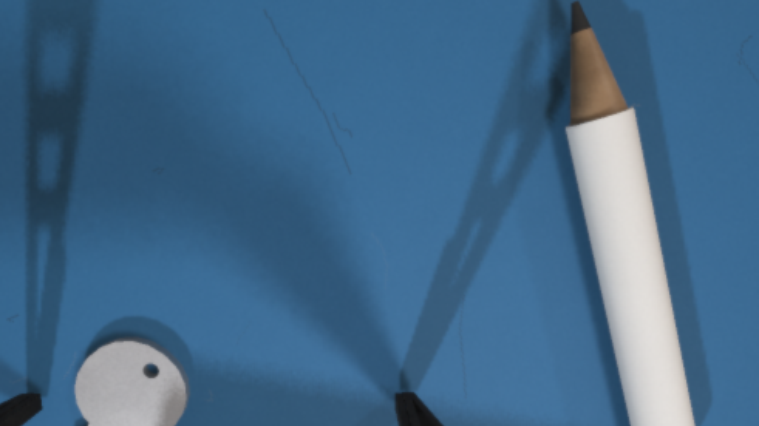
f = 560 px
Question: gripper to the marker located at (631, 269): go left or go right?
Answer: right

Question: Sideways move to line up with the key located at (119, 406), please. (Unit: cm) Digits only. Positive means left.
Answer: +2.5

